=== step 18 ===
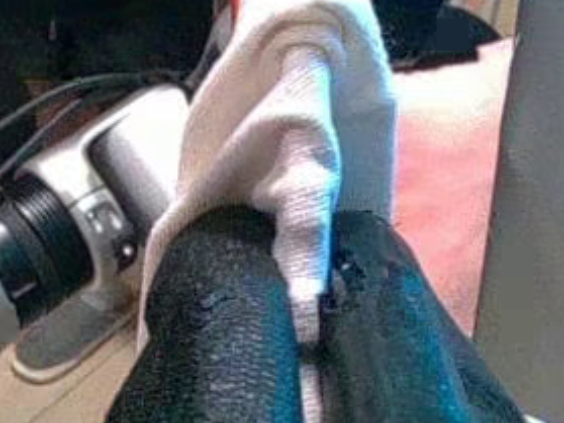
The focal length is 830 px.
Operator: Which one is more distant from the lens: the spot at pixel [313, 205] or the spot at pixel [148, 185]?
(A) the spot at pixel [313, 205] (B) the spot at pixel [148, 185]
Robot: (B)
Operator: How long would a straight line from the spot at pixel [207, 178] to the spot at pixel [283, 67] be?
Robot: 1.3 centimetres
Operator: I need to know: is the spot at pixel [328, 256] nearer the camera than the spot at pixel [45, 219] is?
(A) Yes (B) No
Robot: (A)
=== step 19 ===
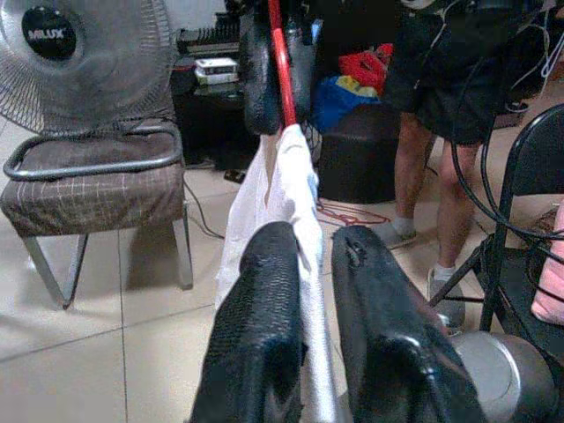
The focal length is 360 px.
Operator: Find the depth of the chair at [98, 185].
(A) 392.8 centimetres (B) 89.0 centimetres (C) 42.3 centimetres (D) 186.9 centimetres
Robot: (B)
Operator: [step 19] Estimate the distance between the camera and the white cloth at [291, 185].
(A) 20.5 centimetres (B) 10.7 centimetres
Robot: (B)
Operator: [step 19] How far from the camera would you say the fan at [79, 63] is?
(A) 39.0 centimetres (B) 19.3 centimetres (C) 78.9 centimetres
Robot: (C)
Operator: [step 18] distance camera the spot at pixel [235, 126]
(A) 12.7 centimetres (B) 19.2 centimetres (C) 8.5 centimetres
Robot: (C)
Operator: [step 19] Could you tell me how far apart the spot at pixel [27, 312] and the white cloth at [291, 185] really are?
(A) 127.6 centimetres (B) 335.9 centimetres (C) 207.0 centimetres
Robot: (A)
